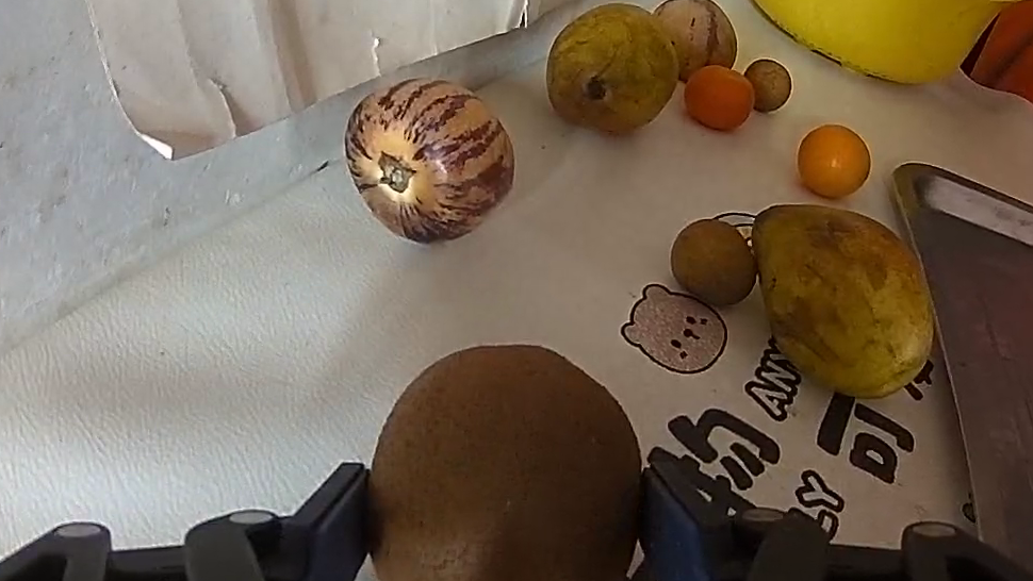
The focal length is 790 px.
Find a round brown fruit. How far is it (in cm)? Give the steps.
Location: (429, 156)
Edges: (367, 97), (485, 215)
Size in pixels = √((485 - 367)² + (215 - 97)²) = 167 px
Real size ≈ 5.2 cm
Depth = focal length · real size / size in pixels = 790 · 5.2 / 167 = 24.6 cm
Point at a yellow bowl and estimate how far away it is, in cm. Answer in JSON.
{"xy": [897, 17], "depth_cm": 42.2}
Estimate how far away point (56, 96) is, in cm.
16.6
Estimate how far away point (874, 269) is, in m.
0.22
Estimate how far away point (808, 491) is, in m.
0.21
